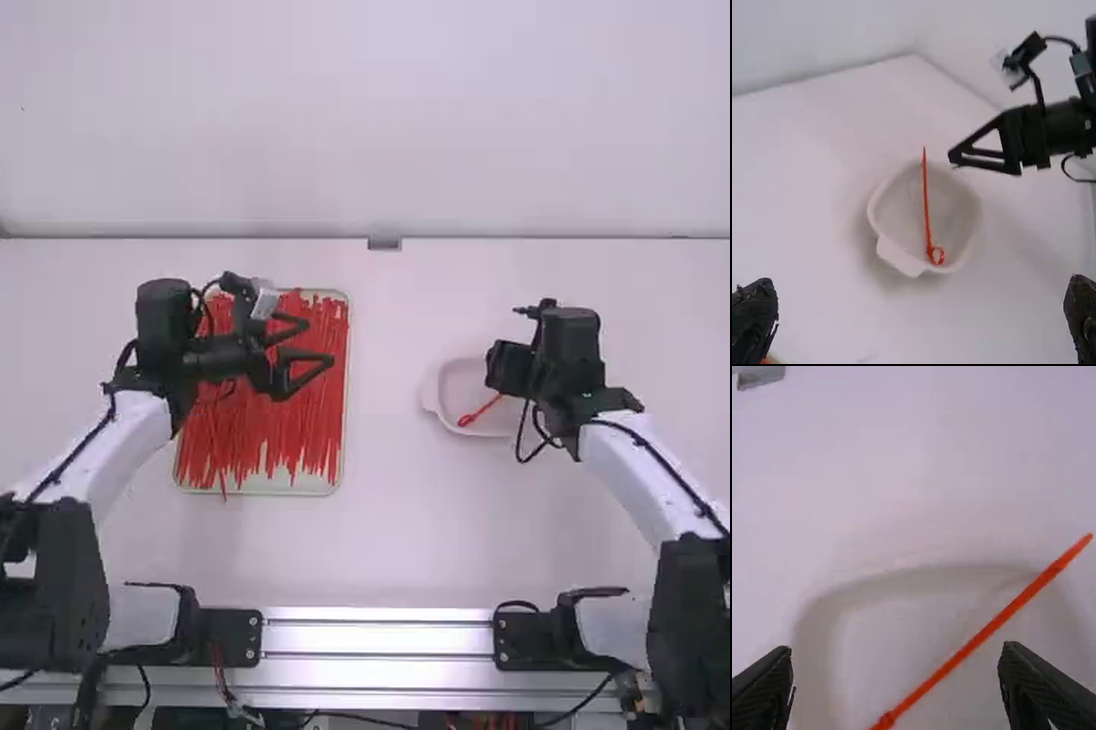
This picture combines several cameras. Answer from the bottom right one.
Is the small grey bracket seen at (758,377) inside 60 cm of the manipulator's finger tips?
Answer: Yep.
